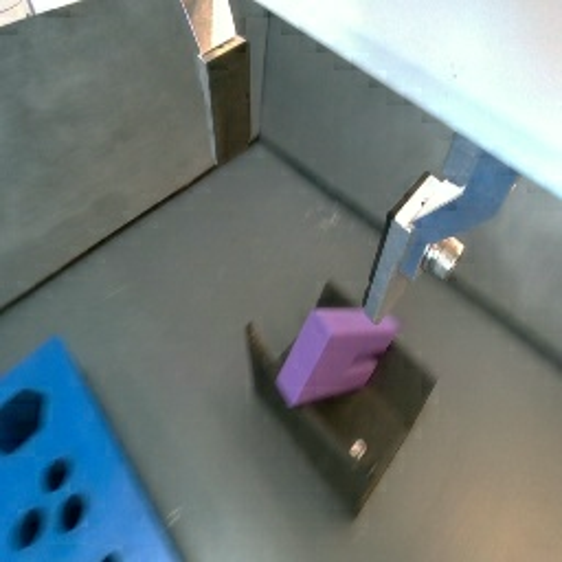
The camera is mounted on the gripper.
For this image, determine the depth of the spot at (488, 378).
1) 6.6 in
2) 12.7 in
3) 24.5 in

2)

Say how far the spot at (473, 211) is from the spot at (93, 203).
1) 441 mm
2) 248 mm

1)

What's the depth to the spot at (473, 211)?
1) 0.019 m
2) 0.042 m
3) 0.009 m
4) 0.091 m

4)

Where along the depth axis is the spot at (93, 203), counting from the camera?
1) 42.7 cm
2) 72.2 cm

1)

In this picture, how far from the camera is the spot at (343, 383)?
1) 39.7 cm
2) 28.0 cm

2)

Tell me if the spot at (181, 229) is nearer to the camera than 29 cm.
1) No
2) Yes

1)

